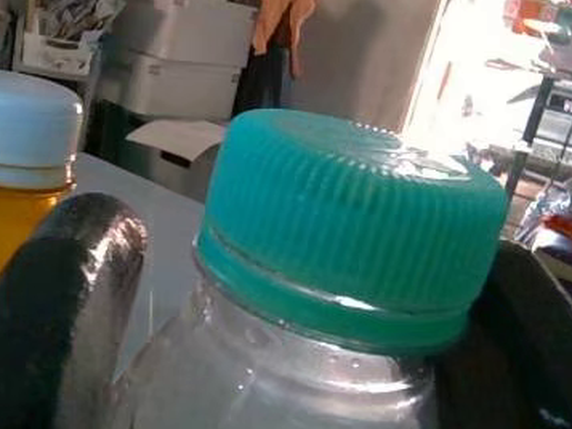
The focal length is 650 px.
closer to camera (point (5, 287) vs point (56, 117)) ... Point (5, 287)
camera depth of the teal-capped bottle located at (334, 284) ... 6.5 centimeters
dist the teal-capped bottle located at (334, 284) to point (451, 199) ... 1.4 centimeters
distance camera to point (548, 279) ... 7.9 centimeters
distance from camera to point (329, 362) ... 7.1 centimeters
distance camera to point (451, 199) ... 6.6 centimeters
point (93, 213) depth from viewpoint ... 8.6 centimeters
